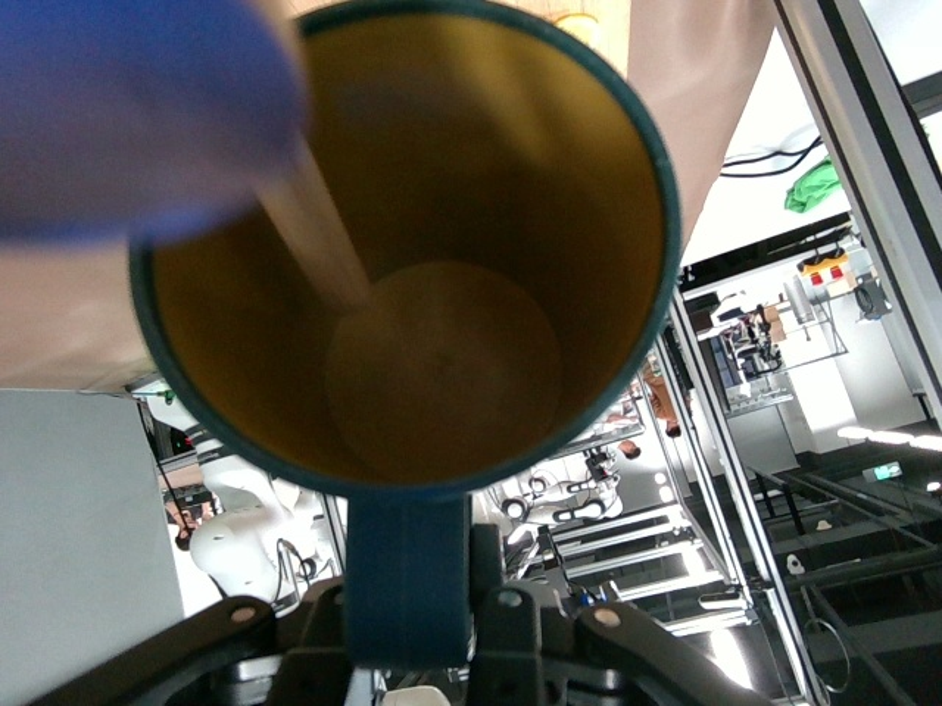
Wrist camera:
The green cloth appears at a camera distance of 1.090 metres.
